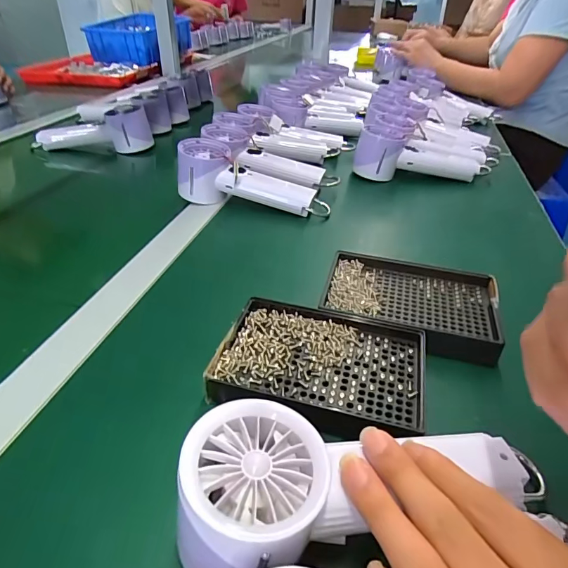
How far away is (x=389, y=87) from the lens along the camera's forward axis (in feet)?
2.58

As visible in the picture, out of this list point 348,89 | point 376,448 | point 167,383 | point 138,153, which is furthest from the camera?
point 348,89

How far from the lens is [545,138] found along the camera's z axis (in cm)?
105.0

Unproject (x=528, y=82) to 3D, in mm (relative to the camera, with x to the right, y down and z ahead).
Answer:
(589, -486, 966)

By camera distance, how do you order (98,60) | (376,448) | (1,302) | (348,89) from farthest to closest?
1. (1,302)
2. (98,60)
3. (348,89)
4. (376,448)

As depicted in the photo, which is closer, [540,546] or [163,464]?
[540,546]

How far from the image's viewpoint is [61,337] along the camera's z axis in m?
0.32

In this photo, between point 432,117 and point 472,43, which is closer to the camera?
point 432,117

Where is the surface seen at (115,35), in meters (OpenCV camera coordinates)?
(-0.443, -0.654, 1.054)

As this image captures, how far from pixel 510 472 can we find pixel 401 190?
0.42 meters

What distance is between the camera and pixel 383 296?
1.130ft

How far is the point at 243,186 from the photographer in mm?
474

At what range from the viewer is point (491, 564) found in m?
0.14

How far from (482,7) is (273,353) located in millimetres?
2540

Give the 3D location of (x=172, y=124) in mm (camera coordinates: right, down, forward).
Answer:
(-213, -306, 767)

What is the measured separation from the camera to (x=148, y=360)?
31.8 cm

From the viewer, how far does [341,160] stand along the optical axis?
2.064 feet

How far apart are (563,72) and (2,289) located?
5.467 ft

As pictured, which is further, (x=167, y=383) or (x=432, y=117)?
(x=432, y=117)

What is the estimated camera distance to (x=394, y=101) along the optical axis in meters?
0.70

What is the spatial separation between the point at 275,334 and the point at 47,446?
0.536 ft

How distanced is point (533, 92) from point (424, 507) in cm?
114.3

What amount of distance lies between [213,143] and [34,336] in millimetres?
1239
